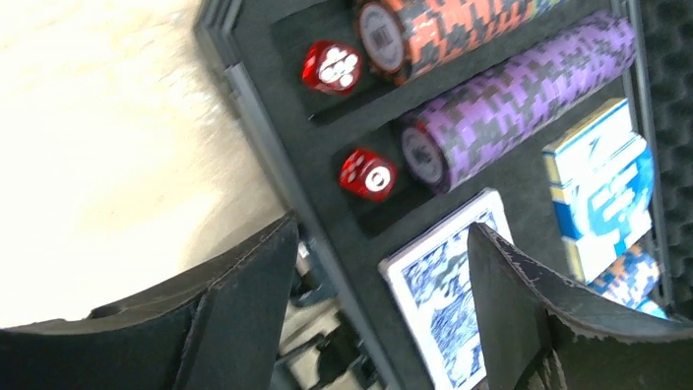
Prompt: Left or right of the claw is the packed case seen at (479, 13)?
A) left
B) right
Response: B)

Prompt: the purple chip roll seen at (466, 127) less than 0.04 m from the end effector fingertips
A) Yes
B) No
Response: B)

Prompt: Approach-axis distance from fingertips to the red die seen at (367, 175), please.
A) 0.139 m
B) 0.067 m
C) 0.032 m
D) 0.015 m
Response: C)

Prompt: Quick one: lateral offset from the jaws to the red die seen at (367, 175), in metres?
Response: 0.007 m to the left.

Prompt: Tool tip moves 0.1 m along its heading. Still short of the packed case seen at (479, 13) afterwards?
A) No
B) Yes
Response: A)

